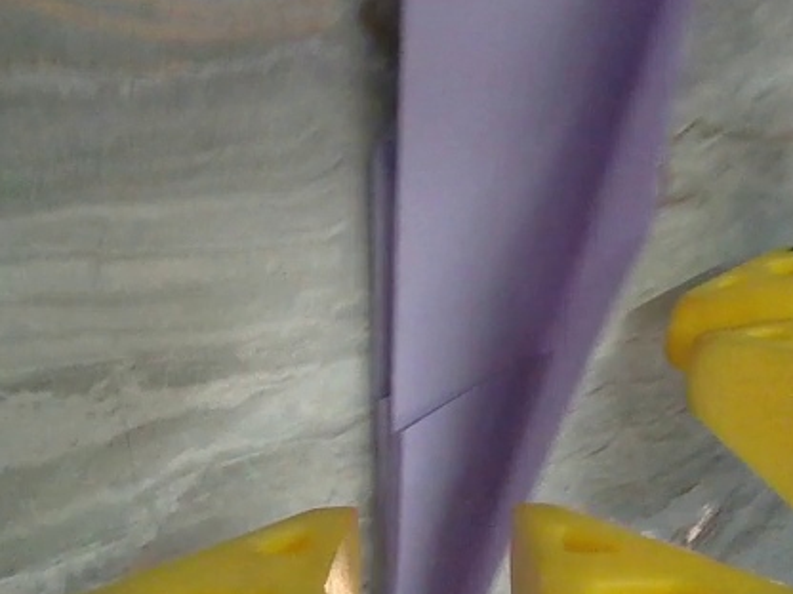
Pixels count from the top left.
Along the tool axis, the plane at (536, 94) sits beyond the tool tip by 66 millimetres.
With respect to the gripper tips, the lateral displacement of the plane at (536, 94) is 19 millimetres to the right.
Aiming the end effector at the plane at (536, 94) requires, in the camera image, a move up.
